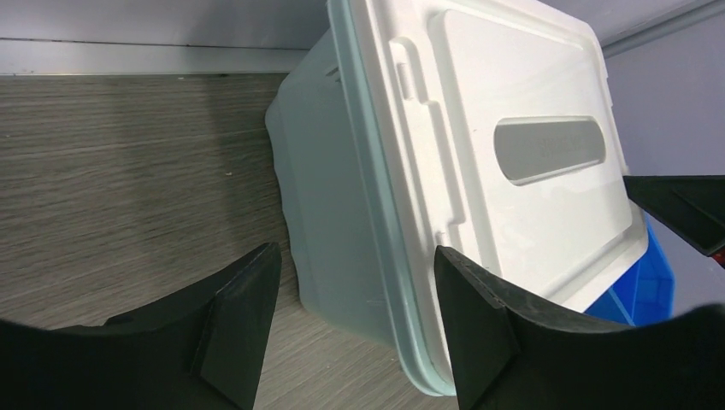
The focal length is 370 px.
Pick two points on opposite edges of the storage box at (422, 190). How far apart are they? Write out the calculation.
True span: about 28.6 cm
Endpoints: (285, 218), (621, 151)
Span in the image = sqrt((621 - 285)^2 + (218 - 151)^2) = 343 px
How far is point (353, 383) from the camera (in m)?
0.30
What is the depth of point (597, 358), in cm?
4.9
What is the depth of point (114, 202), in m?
0.22
